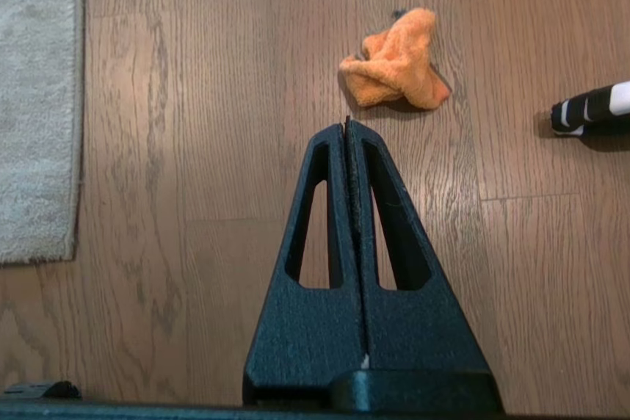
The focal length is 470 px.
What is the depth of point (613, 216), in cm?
58.8
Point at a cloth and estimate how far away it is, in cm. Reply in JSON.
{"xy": [396, 61], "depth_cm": 56.1}
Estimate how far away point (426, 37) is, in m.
0.591
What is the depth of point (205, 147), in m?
0.623
